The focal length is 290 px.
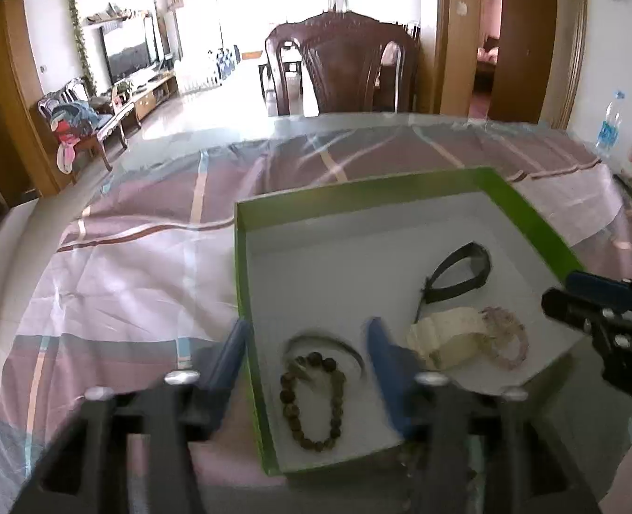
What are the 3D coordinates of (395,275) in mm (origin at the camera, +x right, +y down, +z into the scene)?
(75, 18, 264)

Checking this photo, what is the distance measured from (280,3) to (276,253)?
5.676 m

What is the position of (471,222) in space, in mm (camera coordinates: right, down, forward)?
(185, -40, 306)

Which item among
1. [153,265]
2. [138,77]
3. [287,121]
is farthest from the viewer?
[138,77]

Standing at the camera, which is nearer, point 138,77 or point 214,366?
point 214,366

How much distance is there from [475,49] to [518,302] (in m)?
2.205

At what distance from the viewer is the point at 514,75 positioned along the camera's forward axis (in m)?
2.019

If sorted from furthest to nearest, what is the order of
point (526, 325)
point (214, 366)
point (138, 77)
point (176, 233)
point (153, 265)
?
point (138, 77) → point (176, 233) → point (153, 265) → point (526, 325) → point (214, 366)

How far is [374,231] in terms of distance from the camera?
0.293m

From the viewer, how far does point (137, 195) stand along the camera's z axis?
0.381 meters

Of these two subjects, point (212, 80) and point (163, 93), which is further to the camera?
point (212, 80)

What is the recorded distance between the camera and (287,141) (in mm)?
466

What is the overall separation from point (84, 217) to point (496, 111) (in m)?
3.645

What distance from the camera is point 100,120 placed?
6.463ft

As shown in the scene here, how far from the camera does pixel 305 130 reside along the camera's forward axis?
1.648ft

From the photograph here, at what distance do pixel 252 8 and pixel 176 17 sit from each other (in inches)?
56.63

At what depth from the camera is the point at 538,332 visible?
20.9 centimetres

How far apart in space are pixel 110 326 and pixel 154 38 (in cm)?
547.0

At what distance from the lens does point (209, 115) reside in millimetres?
2817

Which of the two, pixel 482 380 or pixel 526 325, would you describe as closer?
pixel 482 380

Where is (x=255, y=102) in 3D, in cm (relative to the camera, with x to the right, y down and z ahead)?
(-69.4, -181.0, 297.8)

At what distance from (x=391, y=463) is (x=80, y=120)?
9.920 ft

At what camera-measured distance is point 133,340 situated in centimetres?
22.5
